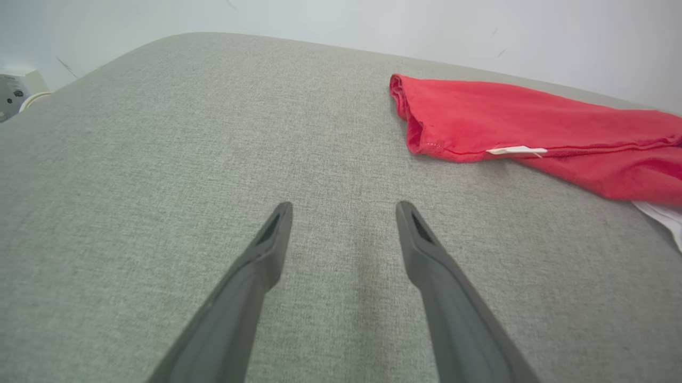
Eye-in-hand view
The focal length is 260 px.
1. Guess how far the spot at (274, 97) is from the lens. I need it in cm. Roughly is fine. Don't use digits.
twenty-three centimetres
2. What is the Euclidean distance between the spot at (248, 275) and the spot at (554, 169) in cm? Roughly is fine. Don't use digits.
twenty-two centimetres
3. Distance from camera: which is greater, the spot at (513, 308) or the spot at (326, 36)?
the spot at (326, 36)
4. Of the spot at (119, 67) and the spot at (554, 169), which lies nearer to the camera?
the spot at (554, 169)
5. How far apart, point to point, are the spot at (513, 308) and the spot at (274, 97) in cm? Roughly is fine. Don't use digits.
twenty-two centimetres
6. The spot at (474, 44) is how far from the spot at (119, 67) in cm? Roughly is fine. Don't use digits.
fifty-eight centimetres
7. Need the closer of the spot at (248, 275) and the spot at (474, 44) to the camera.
the spot at (248, 275)
